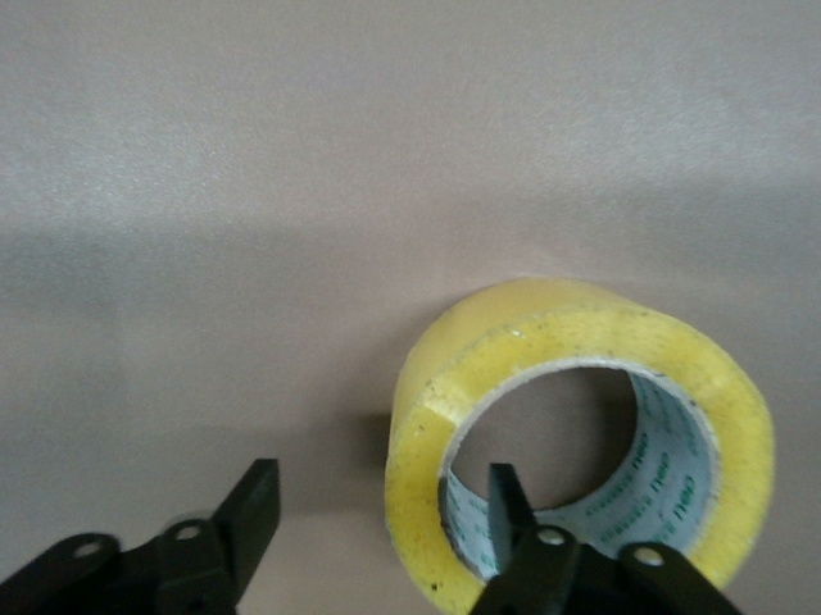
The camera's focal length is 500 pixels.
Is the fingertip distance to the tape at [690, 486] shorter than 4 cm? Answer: no
